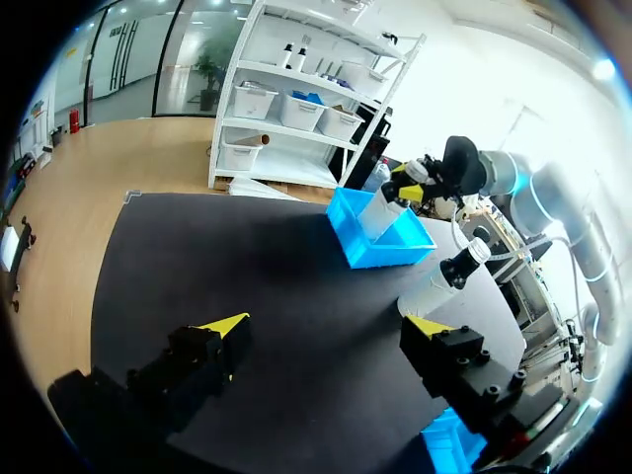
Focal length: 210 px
depth from camera for the surface at (267, 137)
Answer in a sentence.
Measured from the camera, the surface at (267, 137) is 129.7 centimetres away.
I'm wondering how far the surface at (345, 380) is from the surface at (255, 115). Answer in a sentence.
The estimated distance from the surface at (345, 380) to the surface at (255, 115) is 148.8 centimetres.
What depth does the camera see the surface at (256, 283) at? Answer in a sentence.
Relative to the camera, the surface at (256, 283) sits at a depth of 29.3 centimetres.
How far apart, point to point, are the surface at (267, 137) and the surface at (305, 293)? Answer in a sentence.
The surface at (267, 137) and the surface at (305, 293) sit about 132.6 centimetres from each other.
Give the depth of the surface at (379, 387) relative to the camera. Answer in a sentence.
The camera depth at the surface at (379, 387) is 24.8 centimetres.
Find the distance between the surface at (240, 276) and the camera. Answer in a sentence.
The surface at (240, 276) lies at roughly 28.9 centimetres from the camera.
